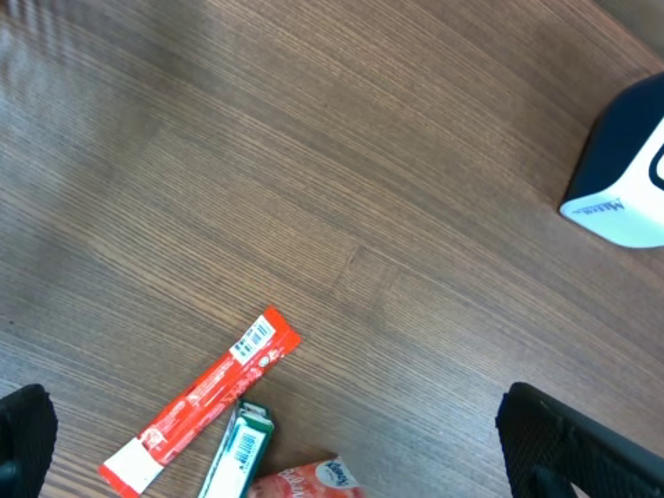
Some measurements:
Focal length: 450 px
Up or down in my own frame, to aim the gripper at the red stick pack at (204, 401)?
down

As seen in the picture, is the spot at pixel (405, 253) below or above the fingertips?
above

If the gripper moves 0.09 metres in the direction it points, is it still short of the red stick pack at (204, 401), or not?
yes

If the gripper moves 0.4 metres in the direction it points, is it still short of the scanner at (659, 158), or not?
no

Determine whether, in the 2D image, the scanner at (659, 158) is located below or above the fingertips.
above

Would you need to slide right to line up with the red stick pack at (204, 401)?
no

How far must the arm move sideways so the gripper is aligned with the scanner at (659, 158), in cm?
right by 26.2 centimetres

